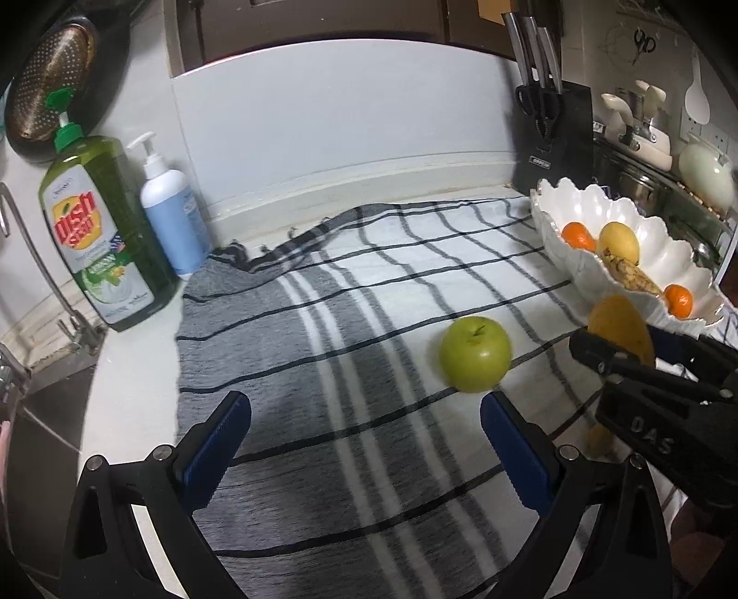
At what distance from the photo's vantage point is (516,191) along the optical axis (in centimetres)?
42.9

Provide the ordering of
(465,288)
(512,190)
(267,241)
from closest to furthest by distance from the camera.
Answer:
(465,288) → (267,241) → (512,190)

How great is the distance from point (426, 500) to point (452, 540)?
1.18 inches

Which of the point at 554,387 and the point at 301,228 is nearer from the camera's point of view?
the point at 554,387

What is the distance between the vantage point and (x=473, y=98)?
0.332 m

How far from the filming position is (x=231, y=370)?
203mm

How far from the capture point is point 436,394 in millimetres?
180

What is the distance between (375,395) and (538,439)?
0.124m

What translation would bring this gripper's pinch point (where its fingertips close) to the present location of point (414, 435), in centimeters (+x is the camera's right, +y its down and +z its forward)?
(3.1, 4.1, 3.1)

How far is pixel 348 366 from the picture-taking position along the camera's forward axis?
0.203m

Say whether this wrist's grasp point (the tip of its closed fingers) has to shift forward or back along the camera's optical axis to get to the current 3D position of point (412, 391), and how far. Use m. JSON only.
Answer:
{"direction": "forward", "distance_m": 0.053}

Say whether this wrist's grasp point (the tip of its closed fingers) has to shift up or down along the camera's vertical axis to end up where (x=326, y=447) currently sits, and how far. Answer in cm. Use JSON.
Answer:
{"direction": "down", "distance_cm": 4.8}

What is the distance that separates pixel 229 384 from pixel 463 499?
0.178 meters

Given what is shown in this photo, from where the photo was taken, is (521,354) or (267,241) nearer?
(521,354)

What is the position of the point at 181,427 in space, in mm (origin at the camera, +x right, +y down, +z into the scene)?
(-134, 84, 163)

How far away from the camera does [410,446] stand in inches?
6.17

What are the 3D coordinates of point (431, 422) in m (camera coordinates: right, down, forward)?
(0.041, 0.069, 0.166)

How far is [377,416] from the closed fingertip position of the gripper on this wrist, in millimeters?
54

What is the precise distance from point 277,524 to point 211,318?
193mm

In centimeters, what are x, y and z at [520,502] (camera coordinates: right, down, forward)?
(9.0, 11.0, 11.9)

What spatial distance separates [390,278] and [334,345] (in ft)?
0.301

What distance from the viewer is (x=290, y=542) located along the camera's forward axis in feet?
0.381

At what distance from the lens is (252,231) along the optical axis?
35.0 centimetres

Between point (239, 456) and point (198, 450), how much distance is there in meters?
0.107

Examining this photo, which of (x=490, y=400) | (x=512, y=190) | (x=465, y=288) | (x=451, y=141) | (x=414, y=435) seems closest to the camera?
(x=490, y=400)

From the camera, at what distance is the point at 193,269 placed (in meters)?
0.290

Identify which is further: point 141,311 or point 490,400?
point 141,311
